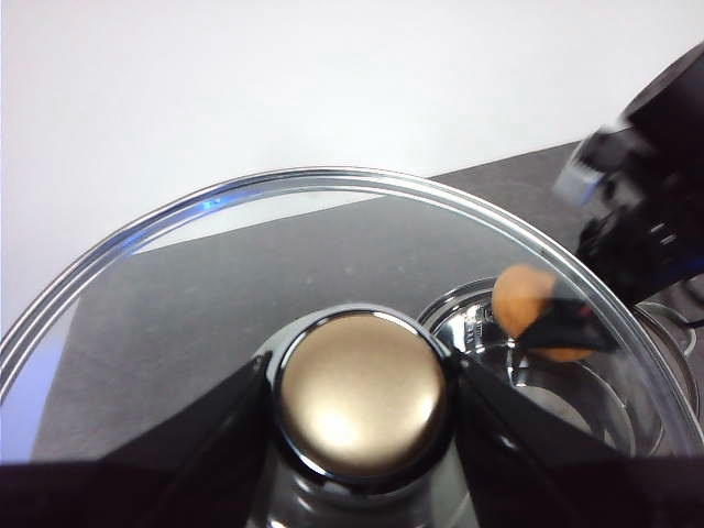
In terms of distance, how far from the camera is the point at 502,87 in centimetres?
86.3

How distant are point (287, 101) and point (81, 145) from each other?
0.32 metres

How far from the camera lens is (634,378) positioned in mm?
177

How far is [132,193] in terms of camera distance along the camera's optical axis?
81.8cm

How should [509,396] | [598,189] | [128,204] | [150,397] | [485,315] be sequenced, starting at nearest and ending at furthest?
[509,396]
[598,189]
[485,315]
[150,397]
[128,204]

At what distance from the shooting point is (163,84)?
0.73 m

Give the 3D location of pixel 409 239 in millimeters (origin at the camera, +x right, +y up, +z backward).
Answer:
(80, 41, -808)

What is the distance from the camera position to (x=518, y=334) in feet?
1.09

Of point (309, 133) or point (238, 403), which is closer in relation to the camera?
point (238, 403)

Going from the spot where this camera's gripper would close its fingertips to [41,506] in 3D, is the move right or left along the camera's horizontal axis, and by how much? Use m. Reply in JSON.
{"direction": "left", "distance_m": 0.033}

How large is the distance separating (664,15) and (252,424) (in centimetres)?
102.7

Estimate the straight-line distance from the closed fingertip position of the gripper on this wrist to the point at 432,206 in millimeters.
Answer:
101

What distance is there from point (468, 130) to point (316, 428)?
86.8 cm

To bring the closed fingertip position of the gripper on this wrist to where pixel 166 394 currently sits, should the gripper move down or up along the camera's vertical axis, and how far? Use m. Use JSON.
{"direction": "down", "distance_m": 0.138}

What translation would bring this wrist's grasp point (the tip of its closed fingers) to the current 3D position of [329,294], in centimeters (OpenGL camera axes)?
(-4.5, -1.7, -60.3)

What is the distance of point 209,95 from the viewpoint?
758 mm

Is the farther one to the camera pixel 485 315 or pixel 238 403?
pixel 485 315

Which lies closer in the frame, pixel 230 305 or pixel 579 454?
pixel 579 454

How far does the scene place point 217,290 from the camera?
0.78 m

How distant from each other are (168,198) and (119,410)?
1.189 feet

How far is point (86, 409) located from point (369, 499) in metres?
0.65

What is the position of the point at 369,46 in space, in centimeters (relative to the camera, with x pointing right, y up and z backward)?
(1.4, 33.7, -77.3)

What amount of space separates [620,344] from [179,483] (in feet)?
0.53

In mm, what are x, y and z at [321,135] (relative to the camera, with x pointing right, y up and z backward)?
(-65, 217, -839)

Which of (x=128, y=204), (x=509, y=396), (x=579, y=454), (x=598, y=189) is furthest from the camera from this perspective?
(x=128, y=204)

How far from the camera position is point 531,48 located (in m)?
0.83

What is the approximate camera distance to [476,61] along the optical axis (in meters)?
0.82
